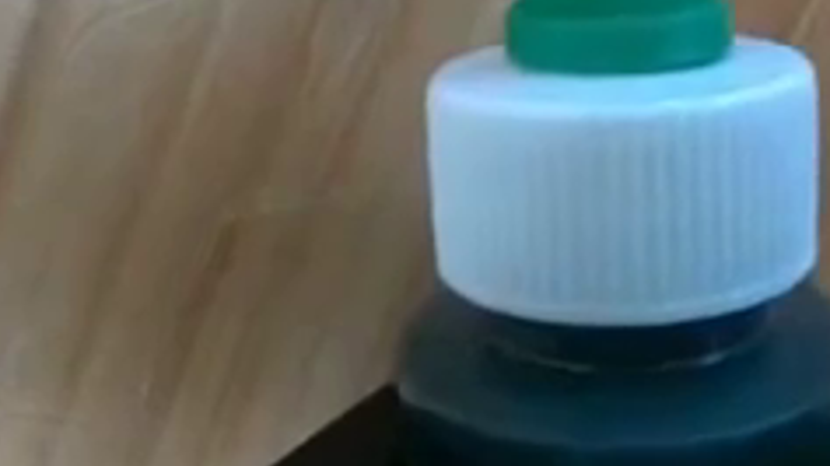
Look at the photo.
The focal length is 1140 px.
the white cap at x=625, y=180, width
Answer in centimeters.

1.5 centimeters or so.

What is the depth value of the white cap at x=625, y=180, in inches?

2.7 inches, roughly.

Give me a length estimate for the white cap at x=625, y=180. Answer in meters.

That's around 0.026 meters.

